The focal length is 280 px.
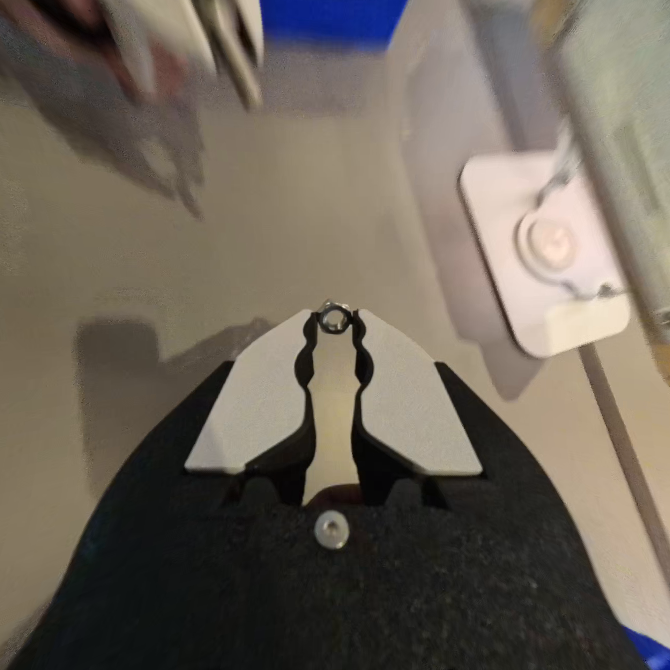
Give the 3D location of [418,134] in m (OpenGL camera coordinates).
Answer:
(0.093, 0.223, -0.312)

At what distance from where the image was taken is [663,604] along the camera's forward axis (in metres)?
0.265

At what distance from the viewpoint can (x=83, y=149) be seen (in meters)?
0.230

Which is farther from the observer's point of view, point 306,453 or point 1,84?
point 1,84

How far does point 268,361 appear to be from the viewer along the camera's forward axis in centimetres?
9.4

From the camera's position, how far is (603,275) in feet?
1.078

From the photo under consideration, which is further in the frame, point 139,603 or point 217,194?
point 217,194

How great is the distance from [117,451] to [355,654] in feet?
0.744

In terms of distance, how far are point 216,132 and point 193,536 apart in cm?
31.7

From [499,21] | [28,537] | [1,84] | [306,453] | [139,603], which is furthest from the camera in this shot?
[499,21]

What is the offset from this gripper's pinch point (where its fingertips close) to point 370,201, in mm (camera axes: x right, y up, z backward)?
(36, 125, -140)

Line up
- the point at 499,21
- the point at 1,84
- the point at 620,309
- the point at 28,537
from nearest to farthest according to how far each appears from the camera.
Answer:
the point at 28,537
the point at 1,84
the point at 620,309
the point at 499,21

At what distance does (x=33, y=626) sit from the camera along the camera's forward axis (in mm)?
170

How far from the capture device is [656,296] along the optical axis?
0.162m

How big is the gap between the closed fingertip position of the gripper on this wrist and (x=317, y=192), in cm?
18.2

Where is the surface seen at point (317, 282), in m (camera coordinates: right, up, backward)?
(-0.016, 0.048, -0.255)

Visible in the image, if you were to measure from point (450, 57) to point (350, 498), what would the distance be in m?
0.504

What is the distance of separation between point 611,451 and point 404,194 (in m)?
0.341

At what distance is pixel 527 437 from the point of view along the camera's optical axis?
0.893ft

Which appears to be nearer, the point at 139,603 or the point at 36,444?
the point at 139,603

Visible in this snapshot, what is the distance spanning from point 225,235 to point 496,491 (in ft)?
0.837

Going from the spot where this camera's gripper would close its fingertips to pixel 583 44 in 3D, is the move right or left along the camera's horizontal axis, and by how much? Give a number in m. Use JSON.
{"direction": "right", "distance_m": 0.162}

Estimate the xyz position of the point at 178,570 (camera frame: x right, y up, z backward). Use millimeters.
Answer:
(-25, -37, -44)

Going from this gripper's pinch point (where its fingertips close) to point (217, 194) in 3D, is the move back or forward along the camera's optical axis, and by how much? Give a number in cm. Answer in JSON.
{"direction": "forward", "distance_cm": 10.6}

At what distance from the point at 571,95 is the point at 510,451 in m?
0.243

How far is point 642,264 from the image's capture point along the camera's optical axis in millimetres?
165

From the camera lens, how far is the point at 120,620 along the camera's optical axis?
0.040 m
